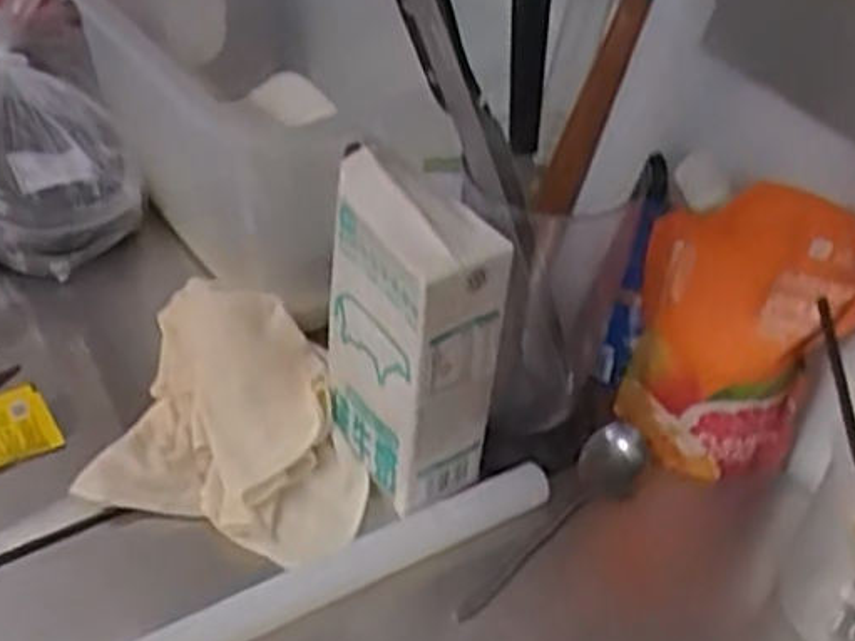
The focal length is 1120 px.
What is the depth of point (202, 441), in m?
0.70
